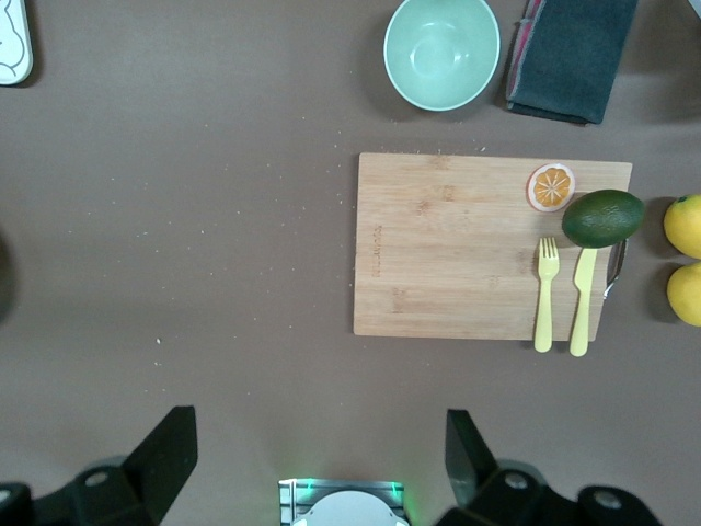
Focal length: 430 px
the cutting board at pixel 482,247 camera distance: 53 cm
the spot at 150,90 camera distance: 50 cm
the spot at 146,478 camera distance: 11 cm
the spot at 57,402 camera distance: 62 cm
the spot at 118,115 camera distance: 51 cm
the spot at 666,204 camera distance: 53 cm
